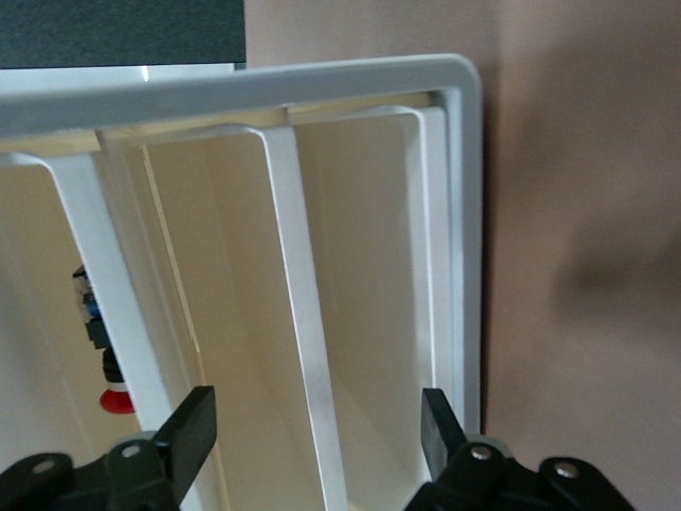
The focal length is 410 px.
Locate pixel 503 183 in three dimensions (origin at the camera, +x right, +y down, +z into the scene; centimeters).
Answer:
(7.2, -3.2, 18.2)

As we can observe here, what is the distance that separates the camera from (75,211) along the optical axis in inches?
5.03

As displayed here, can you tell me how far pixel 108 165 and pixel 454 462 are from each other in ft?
0.446

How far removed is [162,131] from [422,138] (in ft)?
0.339

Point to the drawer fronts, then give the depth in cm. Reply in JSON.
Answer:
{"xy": [302, 318], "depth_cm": 16.3}

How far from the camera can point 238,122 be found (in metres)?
0.144

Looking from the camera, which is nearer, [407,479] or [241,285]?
[407,479]

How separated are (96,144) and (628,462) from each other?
0.217 m

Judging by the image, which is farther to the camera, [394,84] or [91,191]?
[394,84]

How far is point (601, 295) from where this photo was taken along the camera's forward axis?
148 millimetres

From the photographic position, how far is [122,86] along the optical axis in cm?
12.3

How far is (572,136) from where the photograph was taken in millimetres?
147

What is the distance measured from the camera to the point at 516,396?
0.199 meters

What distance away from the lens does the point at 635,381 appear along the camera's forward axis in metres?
0.142

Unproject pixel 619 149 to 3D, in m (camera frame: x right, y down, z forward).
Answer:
(0.091, -0.034, 0.132)

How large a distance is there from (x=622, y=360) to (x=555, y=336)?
2.8cm

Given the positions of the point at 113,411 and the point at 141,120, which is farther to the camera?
the point at 113,411

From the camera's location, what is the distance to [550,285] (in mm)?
168
